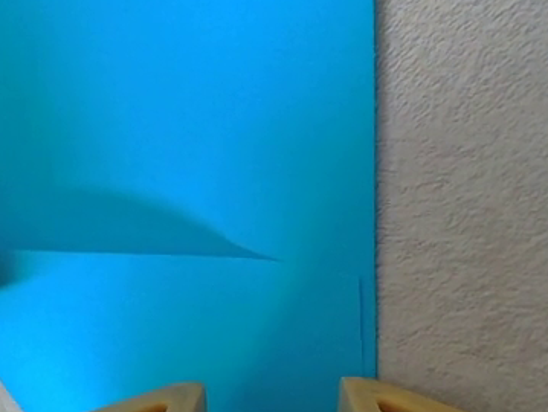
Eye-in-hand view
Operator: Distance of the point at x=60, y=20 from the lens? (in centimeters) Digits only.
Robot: 11.6
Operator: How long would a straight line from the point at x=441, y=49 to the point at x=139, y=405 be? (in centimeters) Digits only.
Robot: 6.2
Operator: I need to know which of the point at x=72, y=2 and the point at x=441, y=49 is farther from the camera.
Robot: point at x=72, y=2
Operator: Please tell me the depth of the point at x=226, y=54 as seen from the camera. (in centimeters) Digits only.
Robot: 9.5
